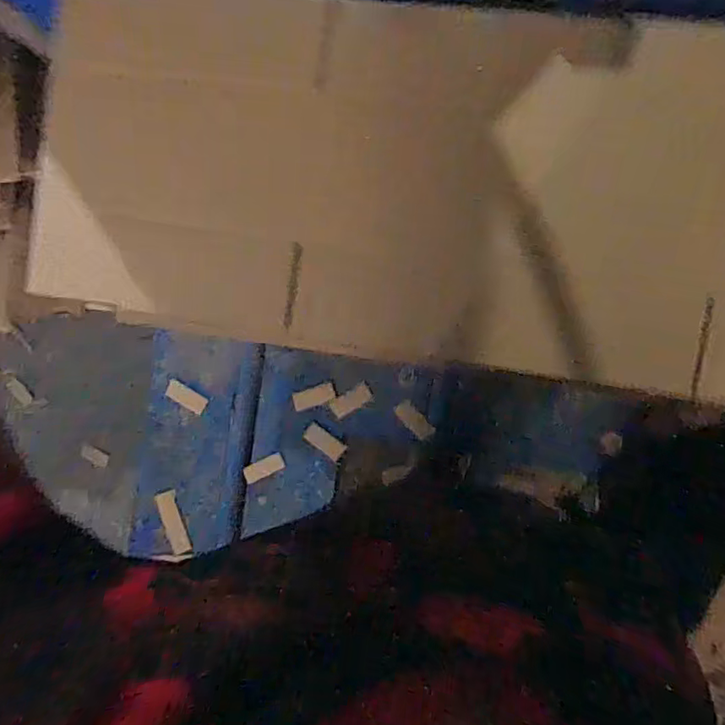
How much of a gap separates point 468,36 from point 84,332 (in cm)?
42.0

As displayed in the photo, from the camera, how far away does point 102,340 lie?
1.722 feet

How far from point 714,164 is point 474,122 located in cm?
18.6

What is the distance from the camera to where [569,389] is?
45.2cm

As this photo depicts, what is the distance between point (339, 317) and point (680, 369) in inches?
10.96

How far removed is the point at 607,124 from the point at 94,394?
509 mm

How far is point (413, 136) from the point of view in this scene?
0.464 metres

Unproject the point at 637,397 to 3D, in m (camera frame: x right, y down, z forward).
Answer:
(0.217, 0.028, 0.440)

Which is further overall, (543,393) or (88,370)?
(88,370)

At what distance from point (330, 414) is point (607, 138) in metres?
0.319

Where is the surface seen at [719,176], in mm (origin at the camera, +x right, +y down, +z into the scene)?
(274, -143, 427)

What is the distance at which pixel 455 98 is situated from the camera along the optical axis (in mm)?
460

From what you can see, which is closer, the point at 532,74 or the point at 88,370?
the point at 532,74

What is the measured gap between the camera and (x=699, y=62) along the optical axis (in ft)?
1.412

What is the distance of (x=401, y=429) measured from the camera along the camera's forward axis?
47.2cm

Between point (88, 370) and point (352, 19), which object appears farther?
point (88, 370)

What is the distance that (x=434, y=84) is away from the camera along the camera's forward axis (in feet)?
1.509

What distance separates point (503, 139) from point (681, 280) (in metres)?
0.182

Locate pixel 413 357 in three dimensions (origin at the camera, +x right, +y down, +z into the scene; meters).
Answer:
(0.044, -0.005, 0.478)

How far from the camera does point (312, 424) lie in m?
0.470

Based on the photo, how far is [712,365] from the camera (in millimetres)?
432
